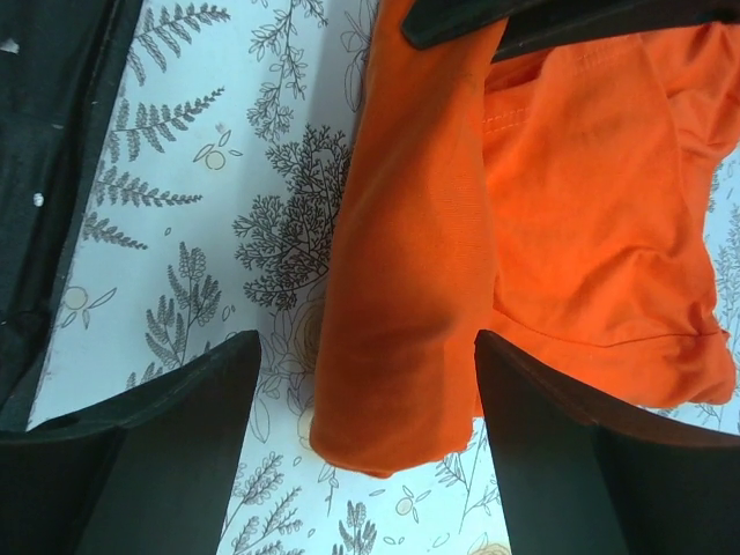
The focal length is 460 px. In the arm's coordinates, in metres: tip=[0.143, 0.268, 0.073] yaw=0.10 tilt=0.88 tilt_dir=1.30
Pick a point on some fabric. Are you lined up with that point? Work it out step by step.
Fabric: pixel (525, 201)
Going straight down, the gripper lands at: (360, 338)
Error right in the picture ≈ 0.105 m
Error up in the picture ≈ 0.054 m
Picture right, in the arm's axes = (cos(yaw), sin(yaw)) = (cos(0.10), sin(0.10)) = (0.995, 0.100)
Picture up, in the arm's axes = (-sin(yaw), cos(yaw)) = (-0.100, 0.995)
Move = error right * picture right + error up * picture up = 0.105 * (0.995, 0.100) + 0.054 * (-0.100, 0.995) = (0.099, 0.064) m
Goal = tip + move = (0.143, 0.268) + (0.099, 0.064) = (0.242, 0.332) m
Length of the move = sqrt(0.099^2 + 0.064^2) = 0.118 m
Lined up (within 0.02 m)? 0.118 >= 0.02, so no
